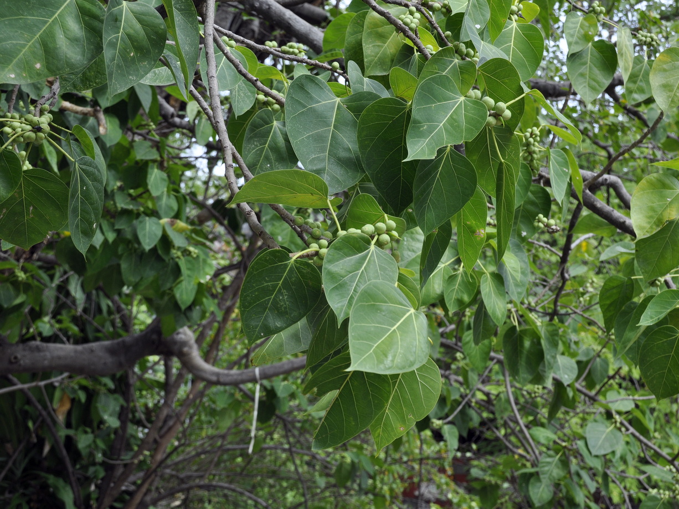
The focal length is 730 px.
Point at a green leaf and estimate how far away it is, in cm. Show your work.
Pixel: (323, 133)
Edge pixels: (299, 77), (347, 187)
Span in the image = √((347 - 299)² + (187 - 77)²) = 120 px
True span ≈ 11.7 cm
Distance = focal length × true span / span in the image = 730 × 11.7 / 120 = 71.2 cm
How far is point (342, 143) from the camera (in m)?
0.716
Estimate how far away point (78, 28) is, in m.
0.627
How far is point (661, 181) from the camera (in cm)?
97.1
